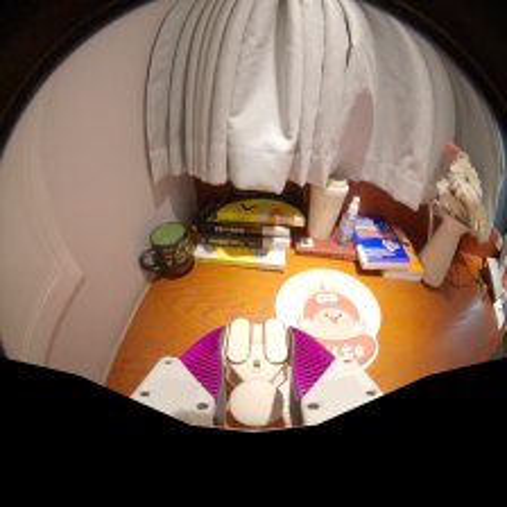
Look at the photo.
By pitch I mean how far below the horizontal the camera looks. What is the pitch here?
42 degrees
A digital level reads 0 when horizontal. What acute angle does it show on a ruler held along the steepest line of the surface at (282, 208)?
3 degrees
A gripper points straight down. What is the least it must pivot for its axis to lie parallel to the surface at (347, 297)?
89 degrees
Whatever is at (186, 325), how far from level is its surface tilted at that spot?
0 degrees
